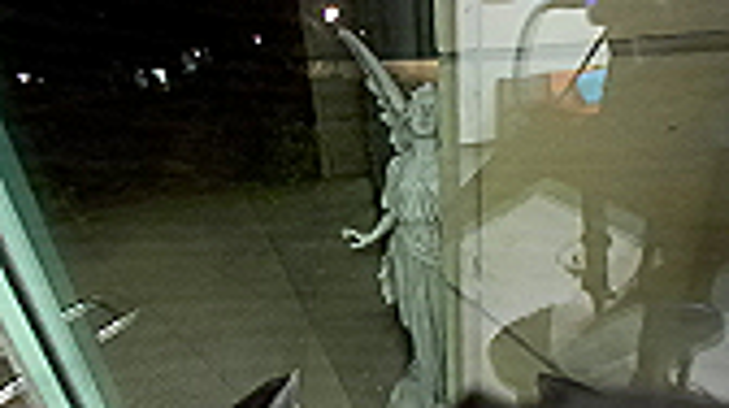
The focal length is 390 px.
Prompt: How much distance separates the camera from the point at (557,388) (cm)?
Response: around 9.6 centimeters

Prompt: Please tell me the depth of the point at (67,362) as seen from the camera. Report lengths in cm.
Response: around 110.5 centimeters

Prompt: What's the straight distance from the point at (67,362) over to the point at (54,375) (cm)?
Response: around 5.4 centimeters

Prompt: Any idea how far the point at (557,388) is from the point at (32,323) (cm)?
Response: around 129.2 centimeters

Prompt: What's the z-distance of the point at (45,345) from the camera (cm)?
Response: around 105.1 centimeters

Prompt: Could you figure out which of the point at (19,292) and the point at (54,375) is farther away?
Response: the point at (54,375)

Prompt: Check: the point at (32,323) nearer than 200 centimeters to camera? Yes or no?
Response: yes

